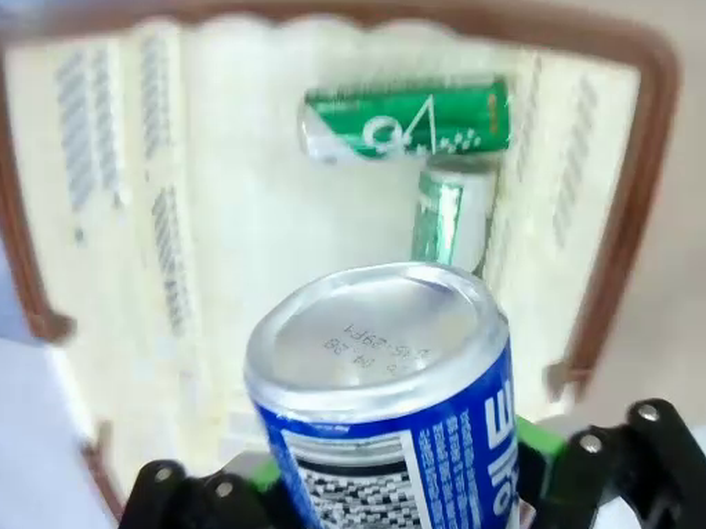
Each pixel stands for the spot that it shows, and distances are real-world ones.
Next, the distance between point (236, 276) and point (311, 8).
~308 millimeters

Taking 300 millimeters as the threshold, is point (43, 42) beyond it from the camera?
no

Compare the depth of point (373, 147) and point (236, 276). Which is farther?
point (236, 276)

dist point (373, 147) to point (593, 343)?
~179 millimeters

